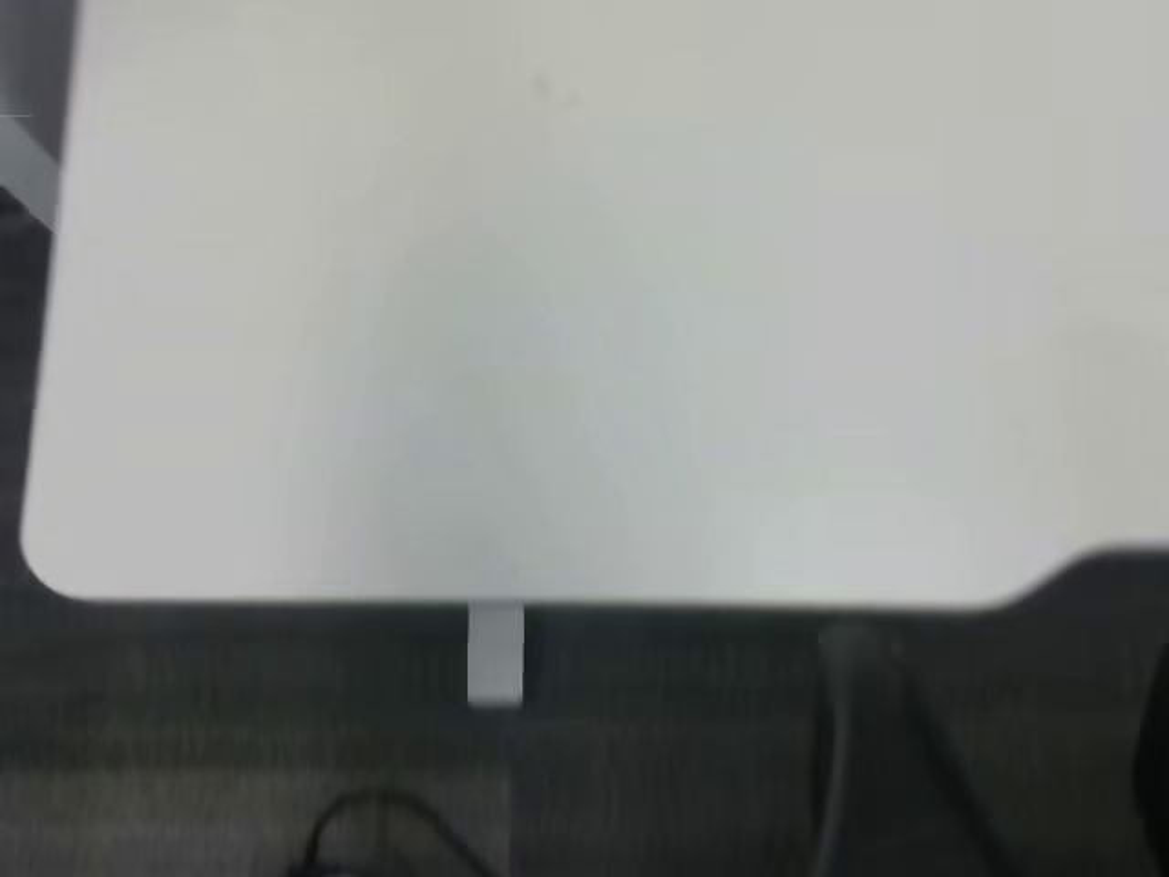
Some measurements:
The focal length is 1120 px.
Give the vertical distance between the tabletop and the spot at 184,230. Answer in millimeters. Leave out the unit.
0
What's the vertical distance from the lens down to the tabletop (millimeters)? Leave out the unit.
460
